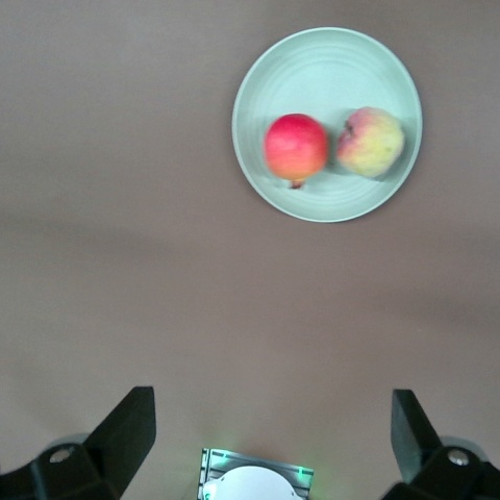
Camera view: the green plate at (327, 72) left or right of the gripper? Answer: Right.
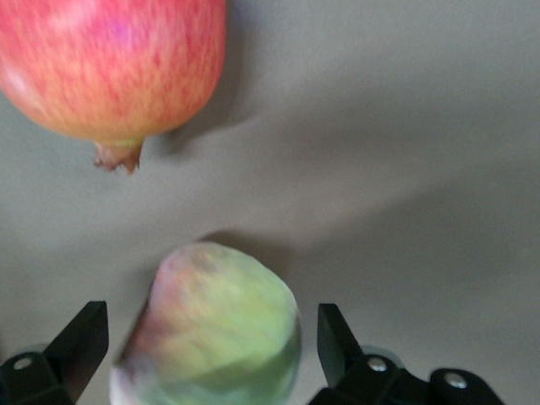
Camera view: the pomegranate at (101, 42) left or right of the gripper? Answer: Left.
